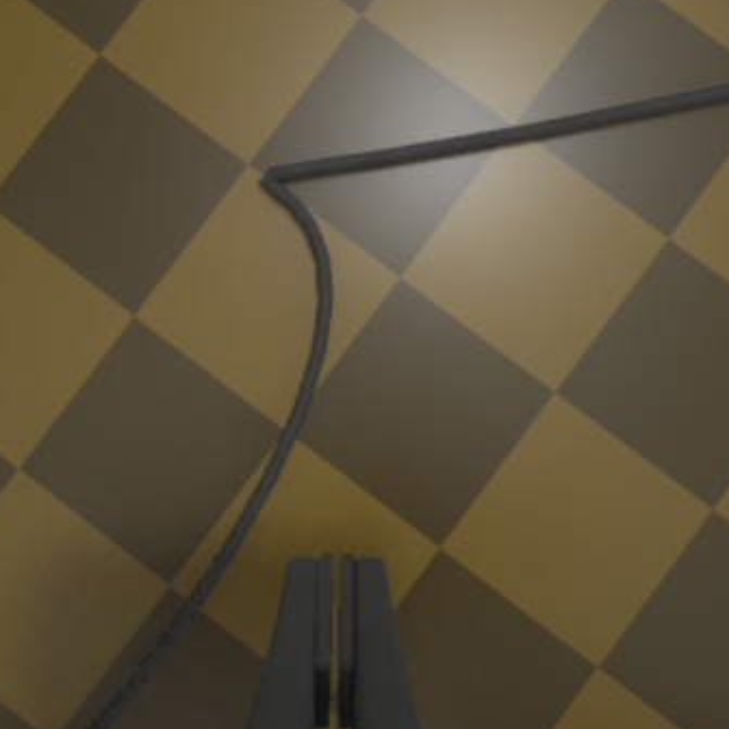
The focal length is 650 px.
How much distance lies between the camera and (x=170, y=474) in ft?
0.461

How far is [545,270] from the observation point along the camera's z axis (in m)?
0.140

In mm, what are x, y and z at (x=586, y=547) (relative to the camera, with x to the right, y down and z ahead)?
(47, 38, 142)

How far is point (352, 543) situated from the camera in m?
0.141

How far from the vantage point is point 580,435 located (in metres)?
0.141

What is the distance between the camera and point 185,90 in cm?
13.8

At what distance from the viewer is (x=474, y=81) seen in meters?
0.138

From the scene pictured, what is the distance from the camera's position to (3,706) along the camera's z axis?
5.58 inches

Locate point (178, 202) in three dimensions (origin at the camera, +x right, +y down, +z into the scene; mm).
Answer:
(-40, -35, 138)

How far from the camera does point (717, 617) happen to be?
0.468ft

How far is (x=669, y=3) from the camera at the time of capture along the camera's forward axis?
0.453 ft
